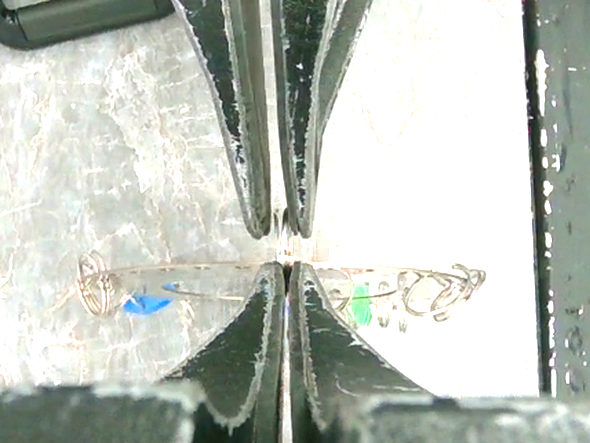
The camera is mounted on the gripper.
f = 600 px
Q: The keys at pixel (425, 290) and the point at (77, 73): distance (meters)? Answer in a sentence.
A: Taking depth into account, the keys at pixel (425, 290) and the point at (77, 73) are 0.267 m apart.
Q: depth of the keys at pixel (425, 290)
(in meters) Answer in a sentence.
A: The keys at pixel (425, 290) lie at roughly 0.365 m from the camera.
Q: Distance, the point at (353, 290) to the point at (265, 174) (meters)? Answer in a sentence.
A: Measured in 3D, the distance from the point at (353, 290) to the point at (265, 174) is 0.232 m.
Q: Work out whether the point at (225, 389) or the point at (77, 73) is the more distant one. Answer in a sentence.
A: Checking the point at (225, 389) against the point at (77, 73), the farther from the camera turns out to be the point at (77, 73).
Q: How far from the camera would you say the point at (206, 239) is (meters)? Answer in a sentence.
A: From the lens, the point at (206, 239) is about 0.373 m away.
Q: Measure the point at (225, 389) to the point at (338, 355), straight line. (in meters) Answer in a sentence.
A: The Euclidean distance from the point at (225, 389) to the point at (338, 355) measures 0.020 m.
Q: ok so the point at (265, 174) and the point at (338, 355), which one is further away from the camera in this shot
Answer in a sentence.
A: Between the point at (265, 174) and the point at (338, 355), the object deeper in the scene is the point at (265, 174).
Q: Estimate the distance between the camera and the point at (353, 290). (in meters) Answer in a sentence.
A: Seen from the camera, the point at (353, 290) lies at a depth of 0.366 m.
